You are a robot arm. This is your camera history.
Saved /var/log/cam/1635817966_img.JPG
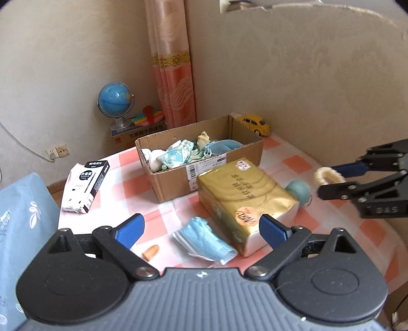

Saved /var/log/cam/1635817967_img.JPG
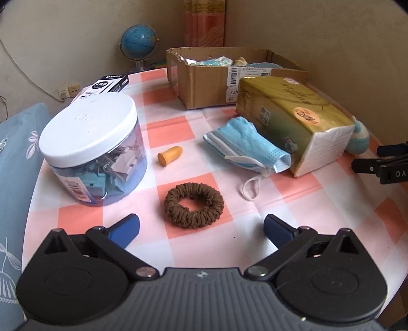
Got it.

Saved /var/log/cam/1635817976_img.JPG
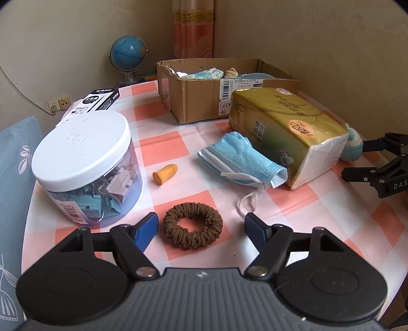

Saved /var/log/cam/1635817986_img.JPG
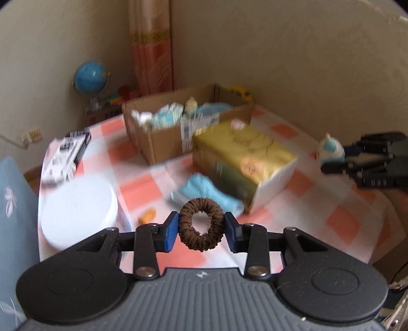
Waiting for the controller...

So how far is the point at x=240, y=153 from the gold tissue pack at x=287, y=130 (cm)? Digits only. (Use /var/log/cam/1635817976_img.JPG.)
5.2
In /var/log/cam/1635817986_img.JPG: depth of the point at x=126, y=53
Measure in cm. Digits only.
96.0
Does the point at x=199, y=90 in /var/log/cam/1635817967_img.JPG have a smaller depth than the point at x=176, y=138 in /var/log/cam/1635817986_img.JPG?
yes
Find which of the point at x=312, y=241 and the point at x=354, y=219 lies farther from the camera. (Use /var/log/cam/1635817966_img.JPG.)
point at x=354, y=219
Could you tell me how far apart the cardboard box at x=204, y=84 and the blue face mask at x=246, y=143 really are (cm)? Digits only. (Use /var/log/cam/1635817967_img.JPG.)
11.7
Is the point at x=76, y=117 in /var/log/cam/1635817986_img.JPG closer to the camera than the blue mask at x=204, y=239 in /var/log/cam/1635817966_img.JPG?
no
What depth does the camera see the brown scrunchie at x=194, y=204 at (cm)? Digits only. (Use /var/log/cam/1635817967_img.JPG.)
16.3
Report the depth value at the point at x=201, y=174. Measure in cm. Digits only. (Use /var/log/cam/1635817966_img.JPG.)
29.2
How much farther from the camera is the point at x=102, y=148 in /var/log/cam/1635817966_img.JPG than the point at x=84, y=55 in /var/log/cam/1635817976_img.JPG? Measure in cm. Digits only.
37.6
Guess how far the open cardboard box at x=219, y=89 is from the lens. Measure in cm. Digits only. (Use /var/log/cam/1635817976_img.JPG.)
24.0
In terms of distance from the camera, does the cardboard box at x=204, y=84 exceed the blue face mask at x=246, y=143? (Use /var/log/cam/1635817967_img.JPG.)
yes
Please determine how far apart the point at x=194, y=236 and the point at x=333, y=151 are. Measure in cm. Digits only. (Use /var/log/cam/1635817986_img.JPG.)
21.1
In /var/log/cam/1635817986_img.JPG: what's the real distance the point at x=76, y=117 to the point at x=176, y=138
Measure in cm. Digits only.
108.4
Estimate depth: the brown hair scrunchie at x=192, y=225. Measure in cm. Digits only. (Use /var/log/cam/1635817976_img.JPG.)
15.7
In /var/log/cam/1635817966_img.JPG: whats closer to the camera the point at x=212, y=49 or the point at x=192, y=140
point at x=192, y=140
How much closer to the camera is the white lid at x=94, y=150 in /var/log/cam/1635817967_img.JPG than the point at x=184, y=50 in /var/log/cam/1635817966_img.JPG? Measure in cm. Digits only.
62.5
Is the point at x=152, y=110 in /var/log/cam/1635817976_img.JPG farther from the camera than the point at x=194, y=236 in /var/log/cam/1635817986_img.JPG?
yes
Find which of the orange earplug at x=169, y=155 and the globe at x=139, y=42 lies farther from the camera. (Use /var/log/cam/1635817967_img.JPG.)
globe
